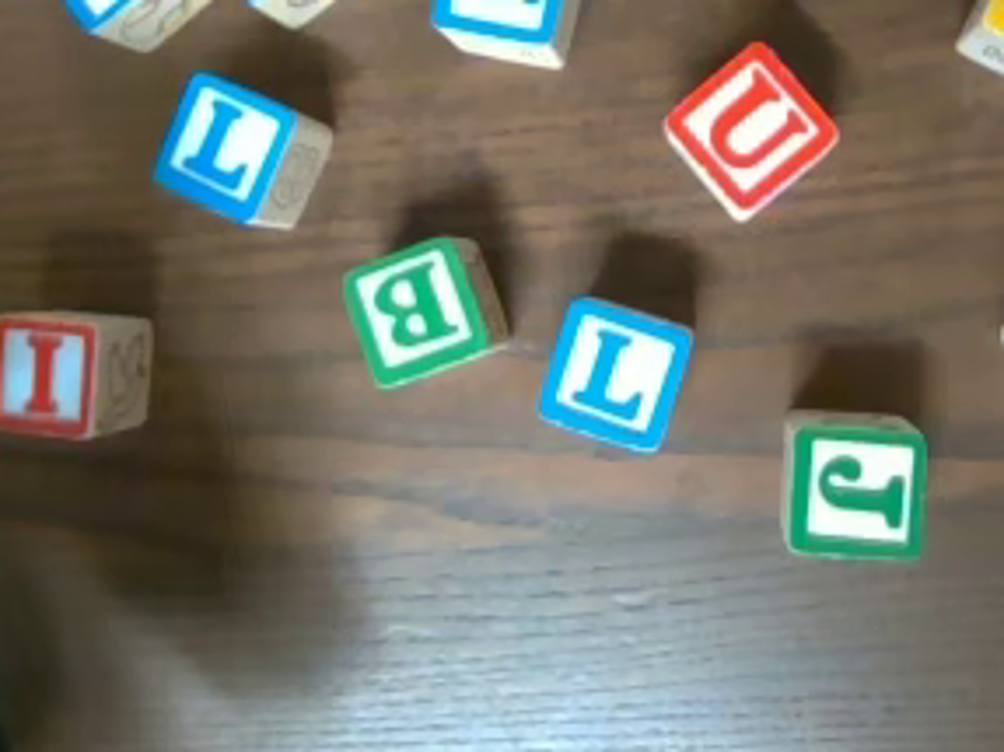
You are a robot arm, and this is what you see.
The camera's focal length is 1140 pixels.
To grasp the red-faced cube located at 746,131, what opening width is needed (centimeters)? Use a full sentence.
The physical width of the red-faced cube located at 746,131 comes out to 3.2 cm.
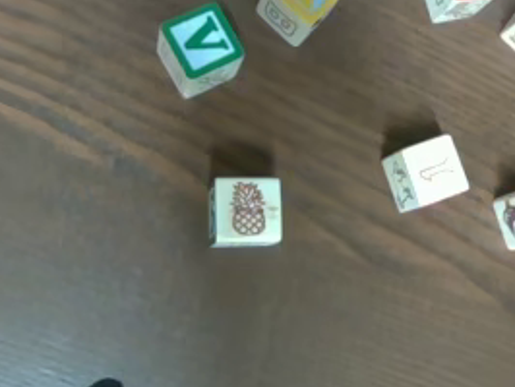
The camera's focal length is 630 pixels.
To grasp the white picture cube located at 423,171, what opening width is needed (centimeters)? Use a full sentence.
The physical width of the white picture cube located at 423,171 comes out to 3.9 cm.
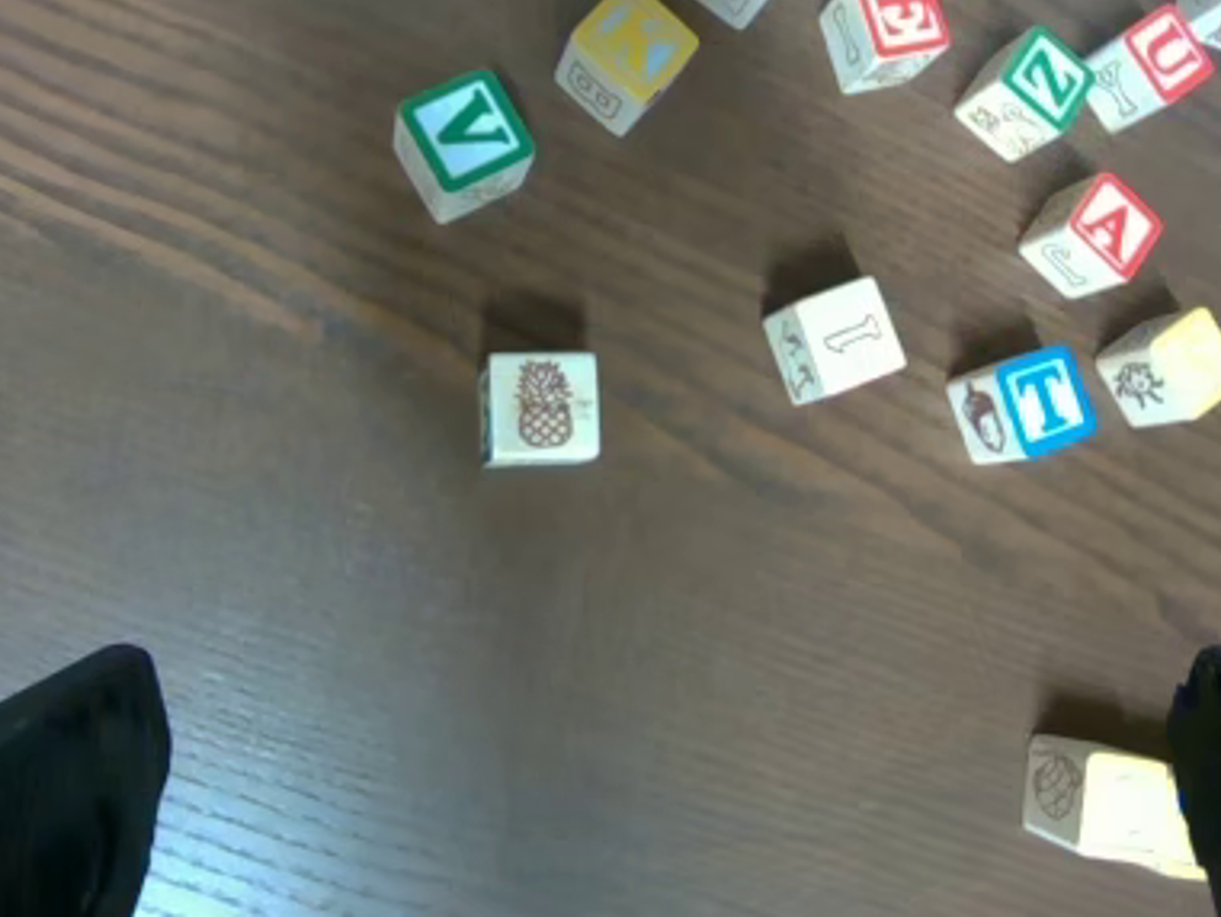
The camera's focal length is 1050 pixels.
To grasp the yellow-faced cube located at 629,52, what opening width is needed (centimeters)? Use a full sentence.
The physical width of the yellow-faced cube located at 629,52 comes out to 3.9 cm.
